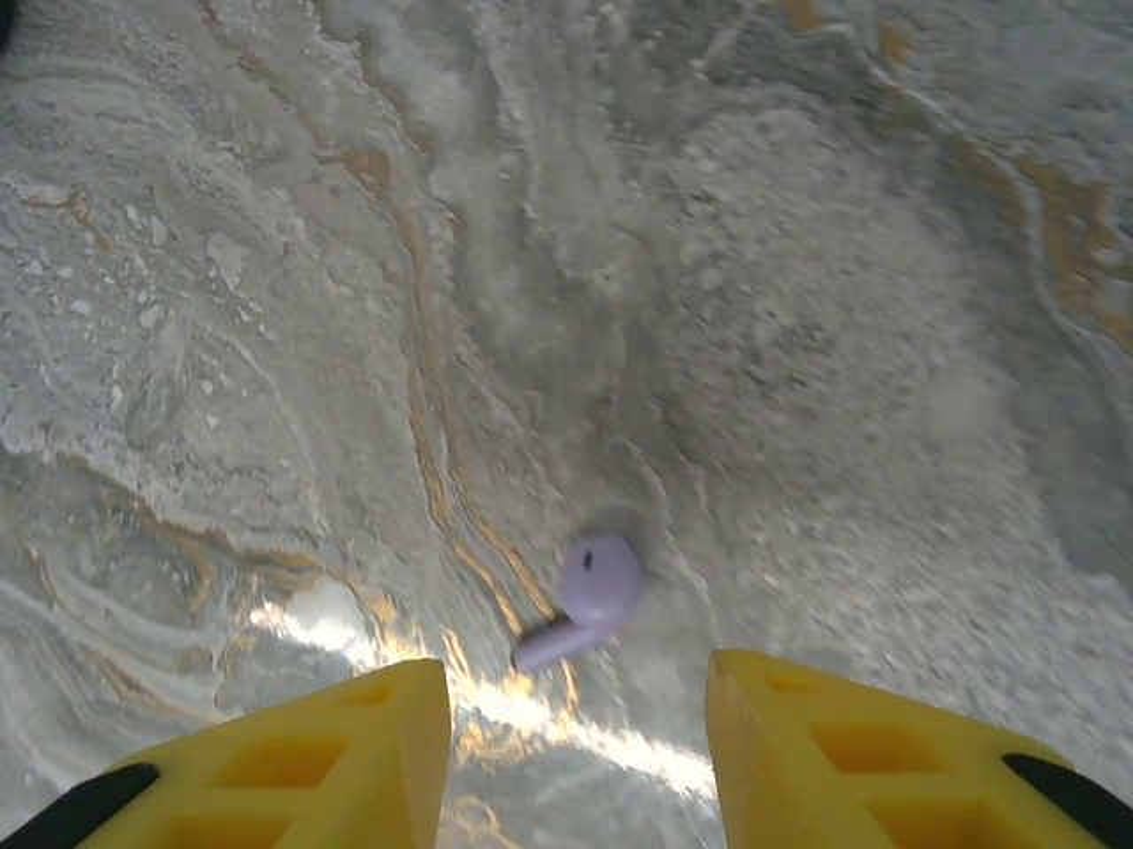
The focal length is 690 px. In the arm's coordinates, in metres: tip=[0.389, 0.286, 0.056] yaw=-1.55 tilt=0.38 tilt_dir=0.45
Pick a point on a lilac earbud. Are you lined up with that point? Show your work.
Lilac earbud: at (604, 579)
Where the gripper would land: (606, 595)
Offset right in the picture ≈ 0.000 m
Offset up in the picture ≈ 0.003 m
Picture right, in the arm's axes = (cos(yaw), sin(yaw)) = (cos(-1.55), sin(-1.55)) = (0.021, -1.000)
Picture up, in the arm's axes = (-sin(yaw), cos(yaw)) = (1.000, 0.021)
Move = offset right × picture right + offset up × picture up = 0.000 × (0.021, -1.000) + 0.003 × (1.000, 0.021) = (0.003, 0.000) m
Target = tip + move = (0.389, 0.286) + (0.003, 0.000) = (0.392, 0.286) m
Length of the move = √(0.003² + 0.000²) = 0.003 m
Lined up (within 0.02 m)? 0.003 < 0.02, so yes
